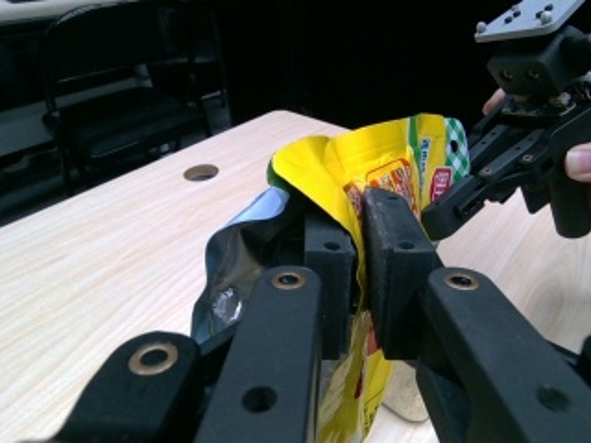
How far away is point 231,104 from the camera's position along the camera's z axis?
191.9cm

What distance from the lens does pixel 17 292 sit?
0.41 metres

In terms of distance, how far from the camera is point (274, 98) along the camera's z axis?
1739 mm

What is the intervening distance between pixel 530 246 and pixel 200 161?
462mm

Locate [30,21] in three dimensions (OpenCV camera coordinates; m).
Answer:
(-0.688, -0.523, 1.092)

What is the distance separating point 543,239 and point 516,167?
0.901ft

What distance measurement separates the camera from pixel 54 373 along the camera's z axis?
13.18 inches

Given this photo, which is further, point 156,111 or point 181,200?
point 156,111

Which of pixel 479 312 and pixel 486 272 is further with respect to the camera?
pixel 486 272

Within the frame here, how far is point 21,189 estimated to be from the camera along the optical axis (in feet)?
5.93

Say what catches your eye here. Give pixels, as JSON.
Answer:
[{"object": "yellow foil", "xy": [377, 157]}]

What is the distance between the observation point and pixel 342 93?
1.50 metres

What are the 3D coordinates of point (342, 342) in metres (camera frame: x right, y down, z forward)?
(0.010, 0.027, 0.088)

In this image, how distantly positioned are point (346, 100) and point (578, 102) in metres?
1.34

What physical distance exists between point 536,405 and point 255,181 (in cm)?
52.7

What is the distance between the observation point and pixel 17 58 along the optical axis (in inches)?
63.04

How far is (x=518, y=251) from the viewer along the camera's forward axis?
0.42m

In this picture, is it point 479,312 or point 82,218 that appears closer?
point 479,312
